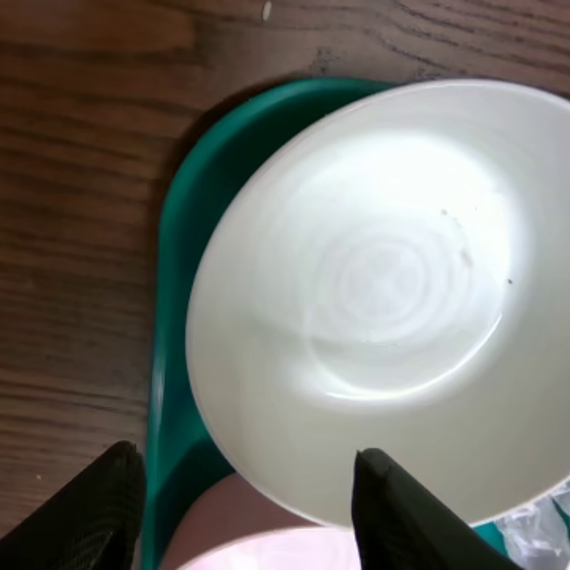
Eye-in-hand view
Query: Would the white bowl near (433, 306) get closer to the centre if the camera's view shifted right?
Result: yes
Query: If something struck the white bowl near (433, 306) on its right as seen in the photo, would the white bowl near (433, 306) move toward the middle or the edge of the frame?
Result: the middle
